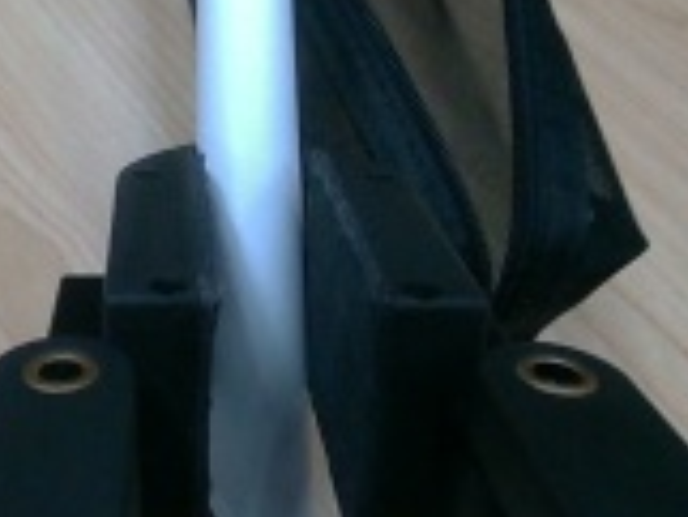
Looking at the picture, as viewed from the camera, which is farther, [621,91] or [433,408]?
[621,91]

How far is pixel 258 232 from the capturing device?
107 millimetres

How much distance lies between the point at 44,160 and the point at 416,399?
0.18 meters

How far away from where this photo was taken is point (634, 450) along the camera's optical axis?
70 mm

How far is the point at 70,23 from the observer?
10.25 inches

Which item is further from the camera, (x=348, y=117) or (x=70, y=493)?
(x=348, y=117)

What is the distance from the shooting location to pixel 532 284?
0.18m

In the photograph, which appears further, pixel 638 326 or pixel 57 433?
pixel 638 326

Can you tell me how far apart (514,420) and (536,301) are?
0.389 ft

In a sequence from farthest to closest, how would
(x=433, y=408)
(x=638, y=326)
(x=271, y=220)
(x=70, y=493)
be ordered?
(x=638, y=326) → (x=271, y=220) → (x=433, y=408) → (x=70, y=493)

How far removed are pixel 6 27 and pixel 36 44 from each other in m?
0.01

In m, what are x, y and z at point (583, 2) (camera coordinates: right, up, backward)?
(0.075, 0.083, -0.314)

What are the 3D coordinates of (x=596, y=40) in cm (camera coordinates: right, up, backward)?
(7.7, 6.9, -30.6)

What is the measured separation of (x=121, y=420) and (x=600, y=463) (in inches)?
1.29

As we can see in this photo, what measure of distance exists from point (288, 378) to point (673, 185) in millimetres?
209

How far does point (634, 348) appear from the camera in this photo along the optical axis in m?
0.25

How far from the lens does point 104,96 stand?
250 mm

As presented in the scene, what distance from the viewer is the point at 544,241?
0.593 feet

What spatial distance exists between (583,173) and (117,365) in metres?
0.13

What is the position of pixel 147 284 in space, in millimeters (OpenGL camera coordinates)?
(-17, -2, -77)

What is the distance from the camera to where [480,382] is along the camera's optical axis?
0.08 metres

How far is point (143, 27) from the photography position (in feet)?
0.87

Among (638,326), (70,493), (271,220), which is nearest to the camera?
(70,493)
